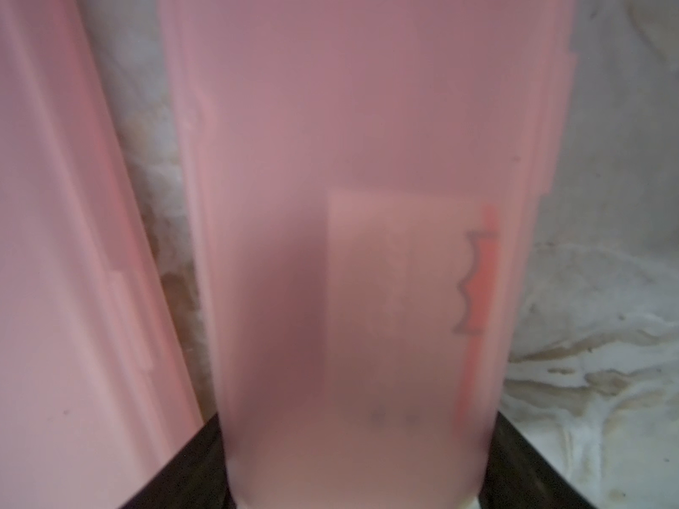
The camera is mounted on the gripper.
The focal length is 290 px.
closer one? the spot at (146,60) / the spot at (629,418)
It looks like the spot at (146,60) is nearer.

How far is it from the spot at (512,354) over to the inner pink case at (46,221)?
It comes to 5.5 inches.

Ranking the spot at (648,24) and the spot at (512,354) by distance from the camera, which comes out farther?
The spot at (512,354) is further.

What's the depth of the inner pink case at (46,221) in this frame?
3.2 inches, roughly.

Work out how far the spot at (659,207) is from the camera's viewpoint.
Depth: 2.9 inches.

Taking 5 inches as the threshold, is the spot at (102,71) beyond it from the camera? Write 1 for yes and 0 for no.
0

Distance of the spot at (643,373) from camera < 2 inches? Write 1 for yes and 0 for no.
0

